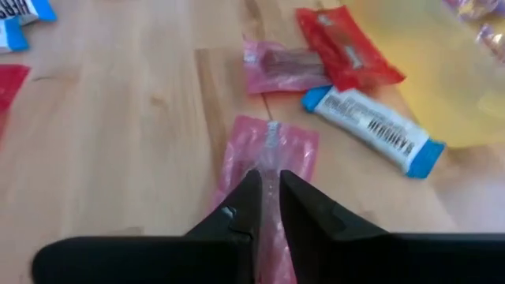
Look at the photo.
Along the direction of approach, how far does the pink shiny candy packet seen at (285, 70) lie ahead of the tips, in metres? A rough figure will do. Digits only.
0.10
Estimate how far the red packet seen at (360, 69) sits to the left or right of the gripper tips. (Unit: metres) A rough figure will do. Digits only. Use signs: + is right.
0.07
Which way should the end effector shift to line up with the pink shiny candy packet seen at (285, 70), left or right?
right
If we only count the gripper's forward direction, how far is the red packet seen at (360, 69) from the fingertips, in metres? A rough figure will do. Digits only.
0.10
